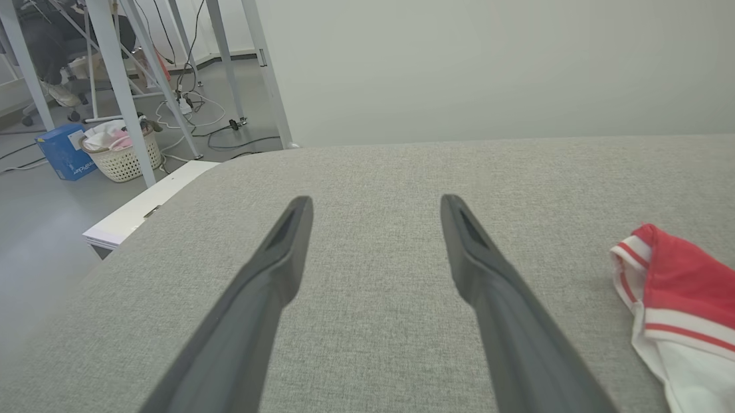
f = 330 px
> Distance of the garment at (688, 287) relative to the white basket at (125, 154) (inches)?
Roughly 58.0 inches in a straight line.
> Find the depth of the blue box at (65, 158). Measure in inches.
It's about 49.5 inches away.
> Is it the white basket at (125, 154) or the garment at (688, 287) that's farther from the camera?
the white basket
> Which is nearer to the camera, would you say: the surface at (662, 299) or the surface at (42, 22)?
The surface at (662, 299).
